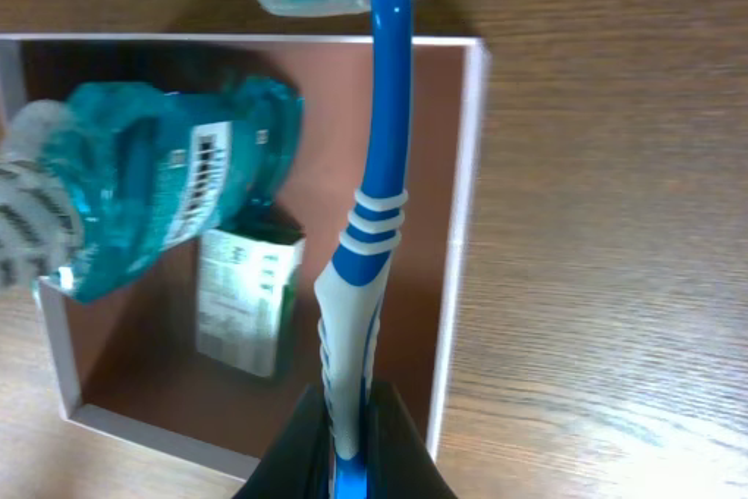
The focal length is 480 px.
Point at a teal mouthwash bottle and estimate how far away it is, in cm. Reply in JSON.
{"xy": [132, 166], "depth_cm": 14.5}
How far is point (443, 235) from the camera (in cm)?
24.5
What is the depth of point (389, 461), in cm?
6.4
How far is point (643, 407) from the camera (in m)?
0.242
